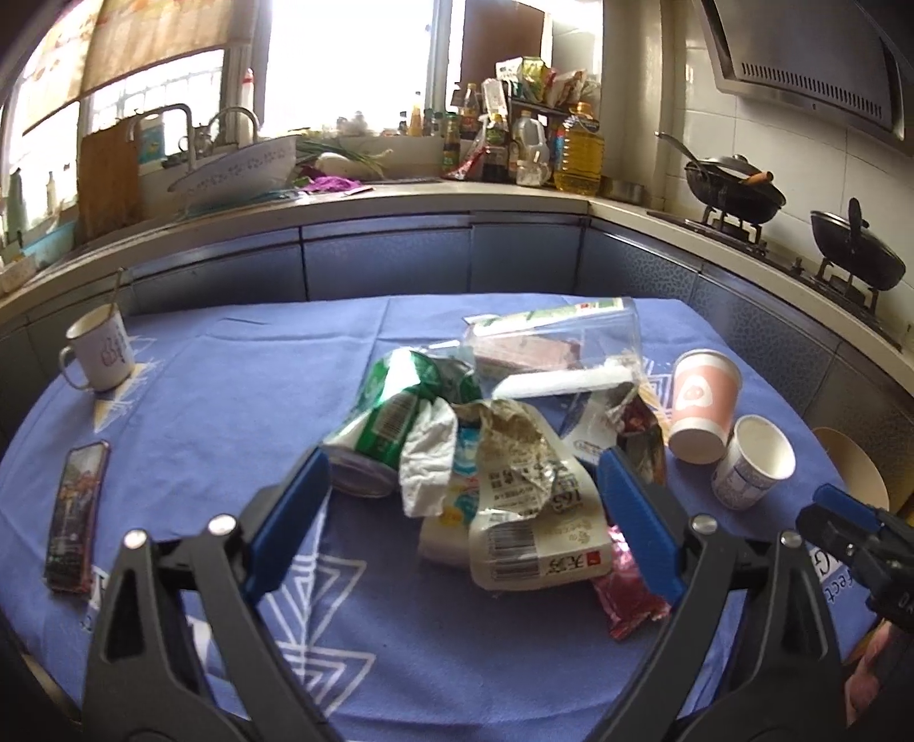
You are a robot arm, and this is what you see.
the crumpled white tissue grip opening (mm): 29
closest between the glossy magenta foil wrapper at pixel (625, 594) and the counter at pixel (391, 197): glossy magenta foil wrapper
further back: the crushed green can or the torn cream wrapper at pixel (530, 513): crushed green can
